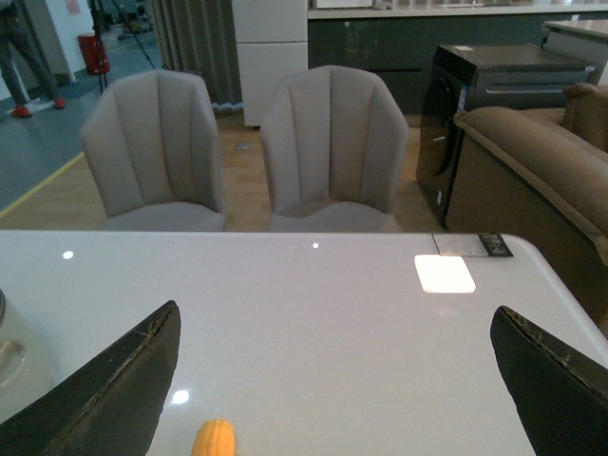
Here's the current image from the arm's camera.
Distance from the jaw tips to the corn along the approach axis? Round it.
around 0.14 m
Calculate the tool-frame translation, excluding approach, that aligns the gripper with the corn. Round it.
left: 0.10 m, down: 0.29 m
